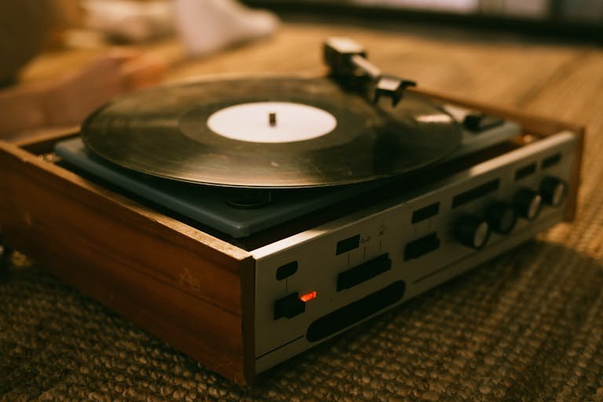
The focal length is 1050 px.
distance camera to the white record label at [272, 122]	0.816 meters
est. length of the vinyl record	0.290 meters
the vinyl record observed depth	0.807 meters
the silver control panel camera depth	0.765 meters
